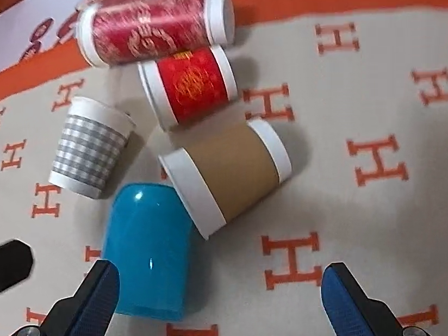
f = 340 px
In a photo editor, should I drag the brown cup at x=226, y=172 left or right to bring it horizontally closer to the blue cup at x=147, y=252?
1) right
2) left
2) left
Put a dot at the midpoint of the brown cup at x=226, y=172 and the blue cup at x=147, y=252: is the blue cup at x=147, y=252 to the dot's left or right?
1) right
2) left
2) left
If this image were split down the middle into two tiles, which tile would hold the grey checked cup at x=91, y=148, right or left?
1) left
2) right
1) left
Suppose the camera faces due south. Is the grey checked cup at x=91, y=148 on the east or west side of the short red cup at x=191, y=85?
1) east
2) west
1) east
